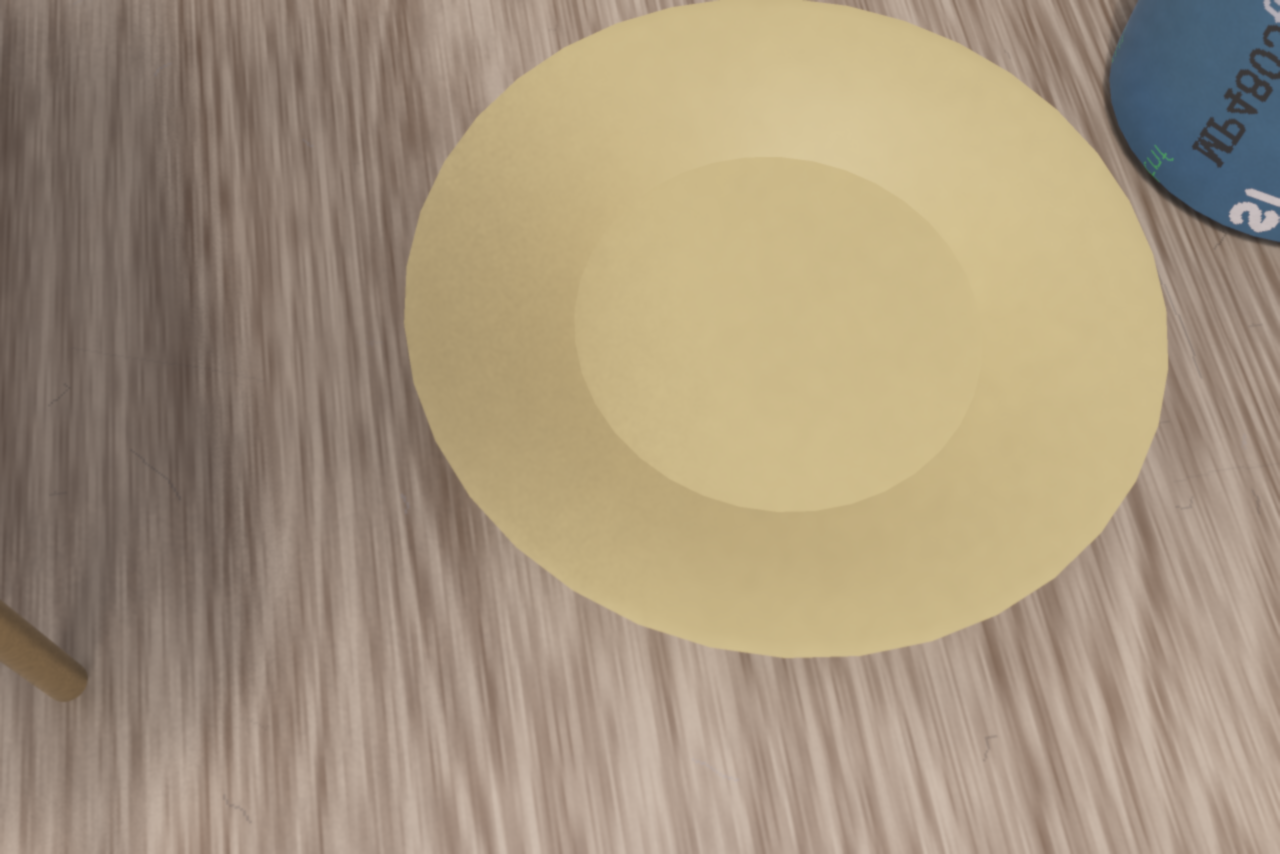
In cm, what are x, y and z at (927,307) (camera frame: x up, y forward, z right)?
(2.6, 29.4, 6.2)

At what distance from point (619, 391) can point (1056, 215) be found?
10.2 cm

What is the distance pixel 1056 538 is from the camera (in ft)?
0.843

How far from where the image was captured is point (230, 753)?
0.253 m

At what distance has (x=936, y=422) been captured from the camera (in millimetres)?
282

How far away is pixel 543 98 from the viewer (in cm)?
30.0

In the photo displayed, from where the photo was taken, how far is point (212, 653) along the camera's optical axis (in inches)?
10.26

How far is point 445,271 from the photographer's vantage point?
280 millimetres

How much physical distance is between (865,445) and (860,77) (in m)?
0.089

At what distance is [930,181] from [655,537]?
0.107 m

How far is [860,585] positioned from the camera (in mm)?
256

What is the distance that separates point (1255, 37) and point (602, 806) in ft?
0.632

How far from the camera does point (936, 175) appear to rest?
0.304 m

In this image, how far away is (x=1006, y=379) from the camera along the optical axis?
28.4cm

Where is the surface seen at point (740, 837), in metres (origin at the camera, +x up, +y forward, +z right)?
(-0.075, 0.248, 0.018)

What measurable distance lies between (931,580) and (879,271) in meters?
0.076

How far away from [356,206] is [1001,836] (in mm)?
189

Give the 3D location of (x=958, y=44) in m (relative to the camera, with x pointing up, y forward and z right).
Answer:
(0.086, 0.308, 0.072)
